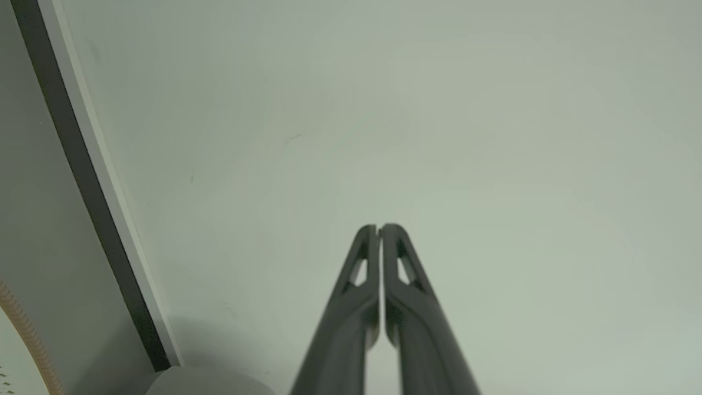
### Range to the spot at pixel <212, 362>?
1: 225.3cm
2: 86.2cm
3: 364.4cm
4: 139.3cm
2

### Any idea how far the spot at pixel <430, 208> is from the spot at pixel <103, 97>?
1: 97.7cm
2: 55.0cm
2

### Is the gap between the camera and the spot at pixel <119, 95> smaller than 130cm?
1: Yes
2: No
1

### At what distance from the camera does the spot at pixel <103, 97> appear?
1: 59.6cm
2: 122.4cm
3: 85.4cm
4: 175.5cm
1

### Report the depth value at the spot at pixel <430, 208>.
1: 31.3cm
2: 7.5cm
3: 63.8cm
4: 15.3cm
3

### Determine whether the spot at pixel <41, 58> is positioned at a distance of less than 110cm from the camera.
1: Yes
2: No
1

